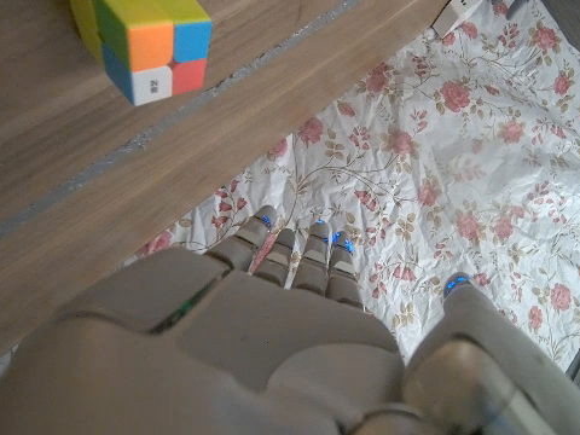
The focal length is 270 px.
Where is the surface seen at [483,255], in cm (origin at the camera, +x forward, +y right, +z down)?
(55.3, 44.4, 8.0)

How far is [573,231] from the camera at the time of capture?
23.15 inches

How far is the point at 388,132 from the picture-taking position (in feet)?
1.971

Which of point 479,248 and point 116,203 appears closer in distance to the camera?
point 116,203

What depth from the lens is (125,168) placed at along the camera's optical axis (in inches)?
12.41

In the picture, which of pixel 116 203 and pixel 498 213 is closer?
pixel 116 203

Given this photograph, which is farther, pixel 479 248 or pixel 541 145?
pixel 541 145

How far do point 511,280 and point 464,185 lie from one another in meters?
0.237

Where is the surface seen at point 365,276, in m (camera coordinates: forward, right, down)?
(0.546, 0.161, 0.114)

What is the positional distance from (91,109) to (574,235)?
3.133 feet

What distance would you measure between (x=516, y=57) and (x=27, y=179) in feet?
3.452

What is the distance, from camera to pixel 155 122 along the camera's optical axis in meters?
0.293

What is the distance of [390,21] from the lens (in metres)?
0.491

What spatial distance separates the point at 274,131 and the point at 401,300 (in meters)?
0.413

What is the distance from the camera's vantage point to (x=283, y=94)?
429mm

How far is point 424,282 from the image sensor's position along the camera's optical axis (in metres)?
0.557

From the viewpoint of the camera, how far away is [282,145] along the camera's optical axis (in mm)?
592

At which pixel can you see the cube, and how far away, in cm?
[140, 44], 15.7 cm
